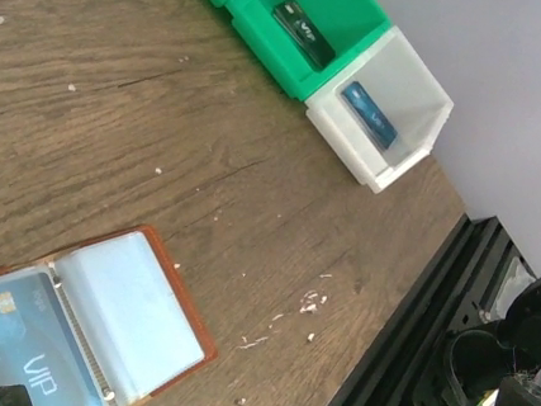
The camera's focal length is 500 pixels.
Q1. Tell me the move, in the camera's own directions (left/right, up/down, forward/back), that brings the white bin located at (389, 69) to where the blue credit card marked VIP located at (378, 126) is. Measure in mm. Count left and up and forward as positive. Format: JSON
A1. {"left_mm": 12, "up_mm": -68, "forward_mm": 8}

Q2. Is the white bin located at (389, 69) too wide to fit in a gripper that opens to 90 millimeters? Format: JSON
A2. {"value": true}

